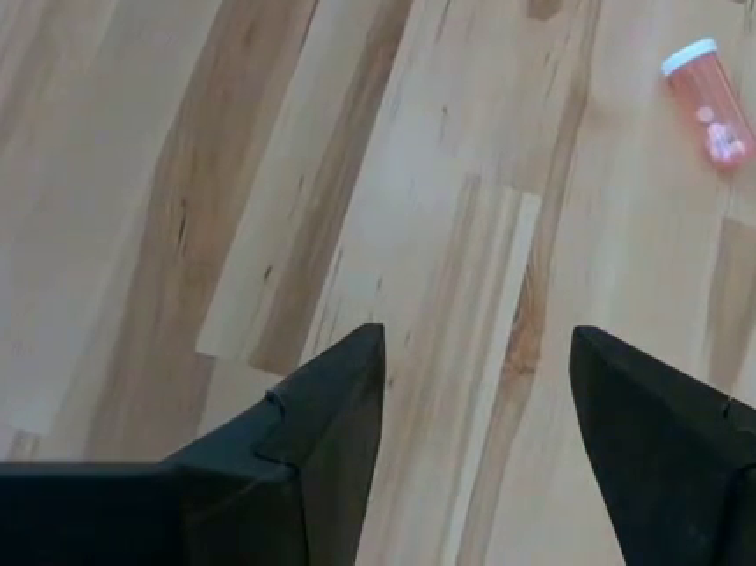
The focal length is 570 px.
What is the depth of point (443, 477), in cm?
25.8
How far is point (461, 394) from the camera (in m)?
0.265
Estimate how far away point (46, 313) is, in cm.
24.6
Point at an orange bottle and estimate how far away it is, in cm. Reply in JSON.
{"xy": [697, 76], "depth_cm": 30.7}
